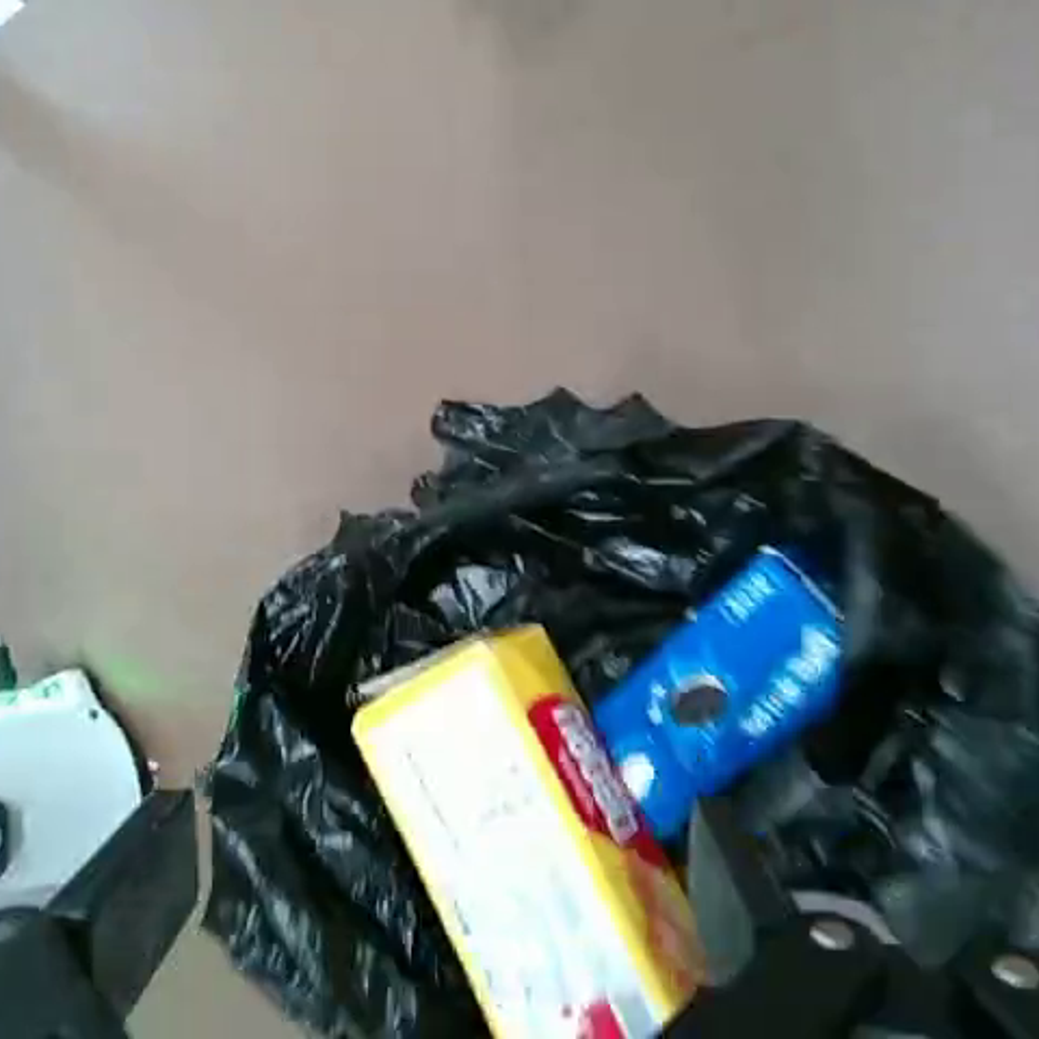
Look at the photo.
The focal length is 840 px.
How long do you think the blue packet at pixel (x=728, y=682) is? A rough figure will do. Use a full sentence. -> Along its longest axis, the blue packet at pixel (x=728, y=682) measures 11 centimeters.
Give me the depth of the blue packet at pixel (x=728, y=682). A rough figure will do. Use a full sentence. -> The distance between the camera and the blue packet at pixel (x=728, y=682) comes out to 31 centimeters.
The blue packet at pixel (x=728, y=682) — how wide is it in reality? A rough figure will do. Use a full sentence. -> The real-world width of the blue packet at pixel (x=728, y=682) is close to 5 centimeters.
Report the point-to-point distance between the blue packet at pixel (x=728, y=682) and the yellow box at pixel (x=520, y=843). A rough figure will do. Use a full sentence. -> Measured in 3D, the distance from the blue packet at pixel (x=728, y=682) to the yellow box at pixel (x=520, y=843) is 10 centimeters.
